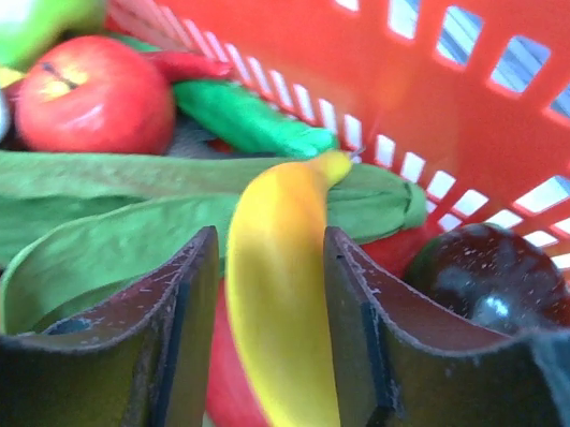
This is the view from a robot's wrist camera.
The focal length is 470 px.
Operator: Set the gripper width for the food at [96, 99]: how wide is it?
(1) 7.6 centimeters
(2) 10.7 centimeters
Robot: 1
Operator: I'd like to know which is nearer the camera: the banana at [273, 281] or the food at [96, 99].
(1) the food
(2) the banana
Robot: 2
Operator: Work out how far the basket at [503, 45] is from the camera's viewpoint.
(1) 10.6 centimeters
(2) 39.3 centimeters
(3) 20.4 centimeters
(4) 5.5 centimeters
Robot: 1
